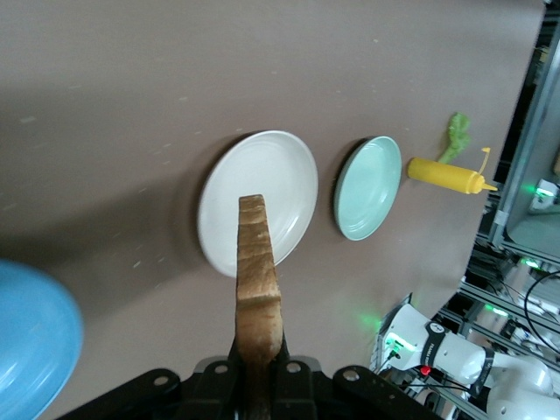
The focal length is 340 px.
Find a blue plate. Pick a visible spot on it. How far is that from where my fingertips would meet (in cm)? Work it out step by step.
Where the fingertips would meet: at (261, 342), depth ≈ 16.4 cm
Blue plate: at (370, 177), depth ≈ 65.4 cm
Ahead = object depth − fingertip depth = 65.4 − 16.4 = 49.0 cm
Right of the fingertips ≈ 17.9 cm
Down from the fingertips ≈ -13.3 cm
Distance = √(ahead² + right² + down²) = √(49.0² + 17.9² + (-13.3)²) = 53.8 cm
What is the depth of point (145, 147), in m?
0.335
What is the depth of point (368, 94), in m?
0.571
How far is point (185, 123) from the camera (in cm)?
35.7
